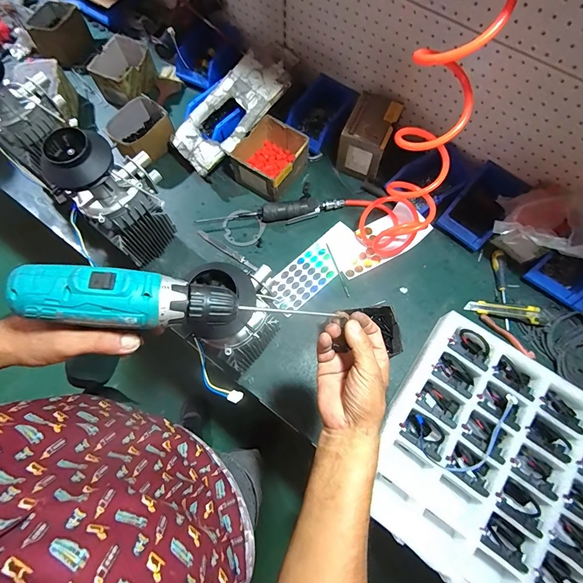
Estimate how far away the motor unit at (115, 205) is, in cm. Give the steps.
Endpoints: (52, 131), (173, 239)
Physical size ≈ 31.7 cm
Apparent size = √((173 - 52)² + (239 - 131)²) = 162 px
Focal length ≈ 350 px
Depth = focal length × physical size / apparent size = 350 × 31.7 / 162 = 68.5 cm
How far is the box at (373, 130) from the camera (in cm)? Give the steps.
Endpoints: (383, 95), (350, 175)
Physical size ≈ 21.6 cm
Apparent size = √((383 - 350)² + (175 - 95)²) = 87 px
Depth = focal length × physical size / apparent size = 350 × 21.6 / 87 = 86.9 cm
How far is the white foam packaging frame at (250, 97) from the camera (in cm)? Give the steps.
Endpoints: (281, 61), (188, 162)
Physical size ≈ 33.6 cm
Apparent size = √((281 - 188)² + (162 - 61)²) = 137 px
Depth = focal length × physical size / apparent size = 350 × 33.6 / 137 = 85.8 cm
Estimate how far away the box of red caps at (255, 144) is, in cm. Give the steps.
Endpoints: (295, 129), (244, 187)
Physical size ≈ 18.9 cm
Apparent size = √((295 - 244)² + (187 - 129)²) = 77 px
Depth = focal length × physical size / apparent size = 350 × 18.9 / 77 = 85.9 cm
